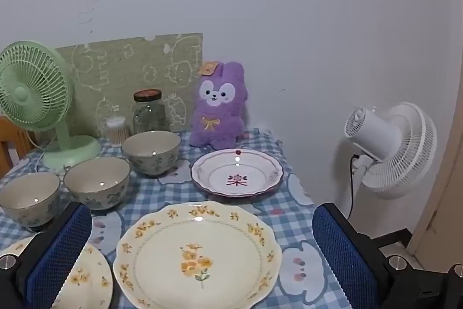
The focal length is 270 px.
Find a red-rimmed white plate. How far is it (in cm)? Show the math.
Position in the image: (236, 172)
Opposite edges: (192, 173), (282, 173)
Apparent size = 282 - 192 = 90 px
True size ≈ 17.2 cm
Distance = focal length · true size / apparent size = 270 · 17.2 / 90 = 51.6 cm
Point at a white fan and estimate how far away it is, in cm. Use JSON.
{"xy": [397, 141], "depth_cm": 57.7}
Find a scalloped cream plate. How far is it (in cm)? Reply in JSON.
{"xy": [192, 264], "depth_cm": 32.7}
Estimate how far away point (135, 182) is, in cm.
53.5
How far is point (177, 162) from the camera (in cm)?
60.4
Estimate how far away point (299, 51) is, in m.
0.697
